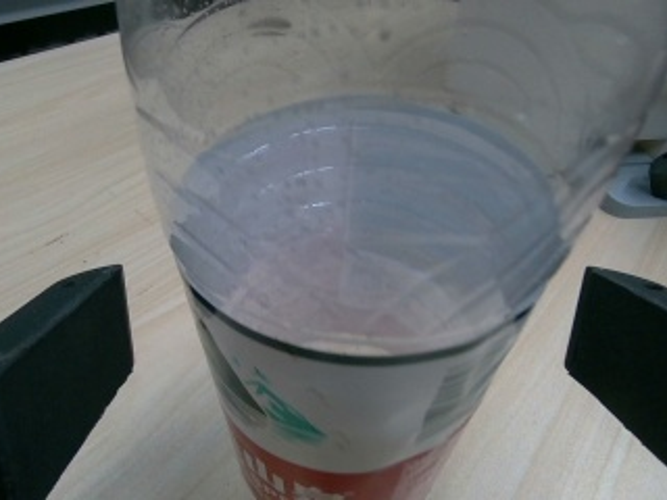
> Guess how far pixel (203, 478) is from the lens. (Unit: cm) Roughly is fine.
roughly 16cm
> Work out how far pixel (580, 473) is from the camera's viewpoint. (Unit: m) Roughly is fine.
roughly 0.17m
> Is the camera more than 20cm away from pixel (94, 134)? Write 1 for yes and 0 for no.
1
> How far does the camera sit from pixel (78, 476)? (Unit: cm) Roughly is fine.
roughly 16cm
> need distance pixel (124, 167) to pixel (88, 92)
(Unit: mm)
roughly 123mm
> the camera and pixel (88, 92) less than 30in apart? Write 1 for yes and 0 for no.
1
